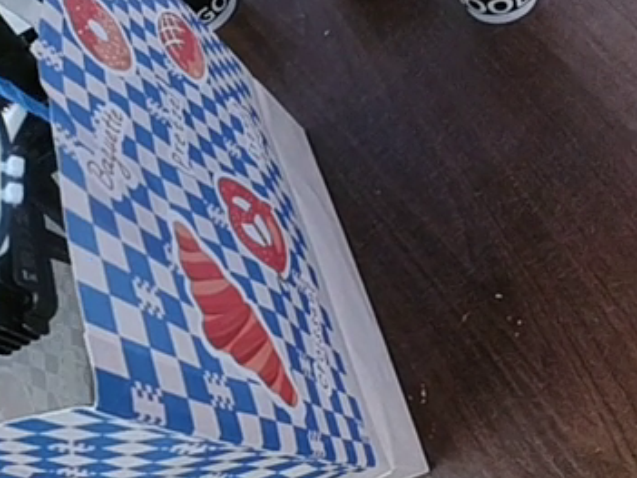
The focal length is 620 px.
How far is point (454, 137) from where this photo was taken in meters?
0.427

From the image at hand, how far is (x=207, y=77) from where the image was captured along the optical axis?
315 mm

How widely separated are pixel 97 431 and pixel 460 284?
285 millimetres

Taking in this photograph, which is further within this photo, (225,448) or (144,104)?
(144,104)

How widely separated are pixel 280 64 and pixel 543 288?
30.3 cm

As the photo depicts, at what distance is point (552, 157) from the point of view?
389mm

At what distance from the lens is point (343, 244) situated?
41.1 centimetres

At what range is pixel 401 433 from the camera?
33.3 cm

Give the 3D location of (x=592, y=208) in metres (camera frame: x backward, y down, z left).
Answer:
(-0.365, -0.019, -0.174)

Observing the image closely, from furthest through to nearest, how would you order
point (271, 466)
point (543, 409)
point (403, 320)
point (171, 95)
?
point (403, 320), point (543, 409), point (171, 95), point (271, 466)

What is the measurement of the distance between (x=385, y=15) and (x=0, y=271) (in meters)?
0.408

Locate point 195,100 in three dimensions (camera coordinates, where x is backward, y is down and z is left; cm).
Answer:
(-28.1, -6.5, 5.8)

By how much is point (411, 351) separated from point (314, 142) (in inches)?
7.24

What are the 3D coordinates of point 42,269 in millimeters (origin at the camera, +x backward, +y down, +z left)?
(-195, 11, 94)

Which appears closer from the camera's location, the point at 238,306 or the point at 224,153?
the point at 238,306

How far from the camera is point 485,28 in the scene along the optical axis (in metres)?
0.451

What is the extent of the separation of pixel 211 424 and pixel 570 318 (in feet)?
0.829

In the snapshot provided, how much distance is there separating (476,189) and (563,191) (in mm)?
59

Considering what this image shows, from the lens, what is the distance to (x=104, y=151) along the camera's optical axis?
0.190m

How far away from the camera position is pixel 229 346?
203 mm

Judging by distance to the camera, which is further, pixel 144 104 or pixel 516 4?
pixel 516 4

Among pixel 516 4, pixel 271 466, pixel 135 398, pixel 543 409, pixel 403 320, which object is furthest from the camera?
pixel 516 4

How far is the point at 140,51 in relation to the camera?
0.822 ft
